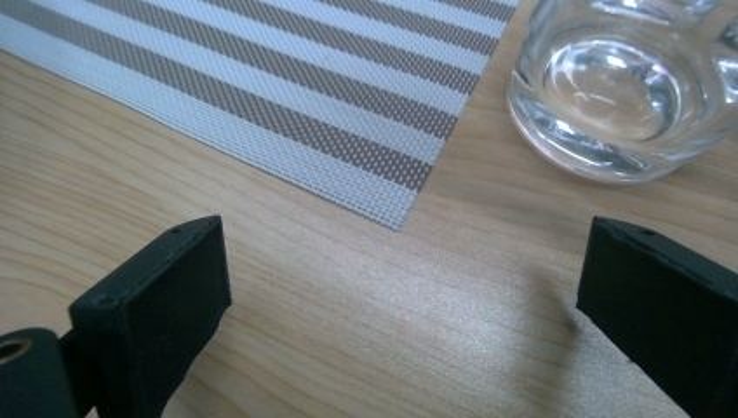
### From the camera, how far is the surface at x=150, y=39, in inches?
5.9 inches

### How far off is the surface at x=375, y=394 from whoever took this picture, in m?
0.093 meters

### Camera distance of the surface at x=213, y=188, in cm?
12.0 centimeters

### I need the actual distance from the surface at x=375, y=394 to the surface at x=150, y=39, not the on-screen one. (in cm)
15.6 centimeters

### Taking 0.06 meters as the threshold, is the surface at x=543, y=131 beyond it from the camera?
yes

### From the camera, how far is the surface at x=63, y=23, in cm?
15.5 centimeters

